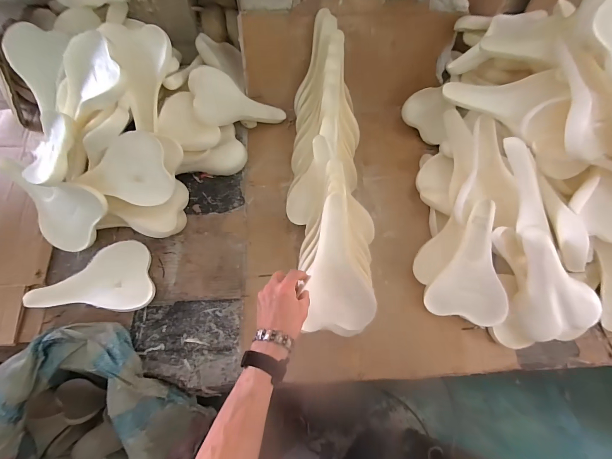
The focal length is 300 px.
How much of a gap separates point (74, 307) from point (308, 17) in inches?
34.66

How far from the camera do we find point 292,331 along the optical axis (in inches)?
18.45

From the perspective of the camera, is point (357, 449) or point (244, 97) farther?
point (357, 449)

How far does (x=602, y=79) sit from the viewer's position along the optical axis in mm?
528

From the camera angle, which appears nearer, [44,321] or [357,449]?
[44,321]

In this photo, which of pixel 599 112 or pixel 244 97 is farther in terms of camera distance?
pixel 244 97

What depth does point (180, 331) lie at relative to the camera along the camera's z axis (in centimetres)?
68.8

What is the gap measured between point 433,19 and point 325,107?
40.3 centimetres

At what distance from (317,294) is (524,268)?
0.426 meters

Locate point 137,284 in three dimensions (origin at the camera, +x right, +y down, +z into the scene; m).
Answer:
(-0.386, 0.126, 0.695)

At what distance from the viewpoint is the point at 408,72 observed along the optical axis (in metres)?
0.877

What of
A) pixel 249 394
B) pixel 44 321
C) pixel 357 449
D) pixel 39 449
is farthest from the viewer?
pixel 357 449

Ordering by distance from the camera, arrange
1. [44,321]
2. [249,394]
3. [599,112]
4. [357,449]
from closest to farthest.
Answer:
1. [249,394]
2. [599,112]
3. [44,321]
4. [357,449]

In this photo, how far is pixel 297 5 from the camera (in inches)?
28.95

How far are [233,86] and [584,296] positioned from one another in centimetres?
92.3

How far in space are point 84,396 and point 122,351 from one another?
0.645 metres

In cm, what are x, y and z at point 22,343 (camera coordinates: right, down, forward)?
(-62.8, 25.2, 67.0)

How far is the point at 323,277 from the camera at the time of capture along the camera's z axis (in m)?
0.590

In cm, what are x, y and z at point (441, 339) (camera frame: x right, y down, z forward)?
(29.8, 24.1, 66.4)

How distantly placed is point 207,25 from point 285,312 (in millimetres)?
863

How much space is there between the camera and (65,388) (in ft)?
3.300

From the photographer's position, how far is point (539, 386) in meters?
1.335

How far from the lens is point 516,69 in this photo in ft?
2.503
